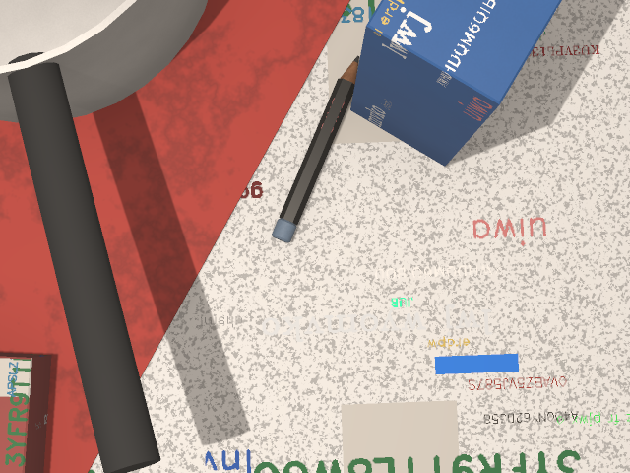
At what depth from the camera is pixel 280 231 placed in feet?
1.728

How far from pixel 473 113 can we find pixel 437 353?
0.161 metres

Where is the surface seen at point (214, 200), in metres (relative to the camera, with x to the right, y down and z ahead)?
(-0.052, -0.018, 0.536)

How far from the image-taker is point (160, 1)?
0.456m

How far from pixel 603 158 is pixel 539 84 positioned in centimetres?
5.1

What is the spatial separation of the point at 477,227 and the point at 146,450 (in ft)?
0.744

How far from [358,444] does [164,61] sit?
0.218 m

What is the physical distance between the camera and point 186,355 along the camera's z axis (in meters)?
0.532

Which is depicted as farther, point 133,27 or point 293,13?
point 293,13

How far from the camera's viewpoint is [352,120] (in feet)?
1.777

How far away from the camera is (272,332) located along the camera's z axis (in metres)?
0.533

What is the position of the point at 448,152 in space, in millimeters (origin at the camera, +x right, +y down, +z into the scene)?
(64, -41, 503)

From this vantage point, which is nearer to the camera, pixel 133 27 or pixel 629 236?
pixel 133 27

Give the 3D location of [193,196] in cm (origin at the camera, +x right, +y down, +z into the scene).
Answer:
(-6.3, -2.1, 53.6)

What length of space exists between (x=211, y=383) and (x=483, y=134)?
19.0cm

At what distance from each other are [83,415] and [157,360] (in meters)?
0.046

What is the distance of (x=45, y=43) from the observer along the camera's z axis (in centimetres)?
53.8

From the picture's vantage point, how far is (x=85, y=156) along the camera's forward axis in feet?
1.763

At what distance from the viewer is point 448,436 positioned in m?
0.529

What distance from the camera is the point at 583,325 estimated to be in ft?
1.751
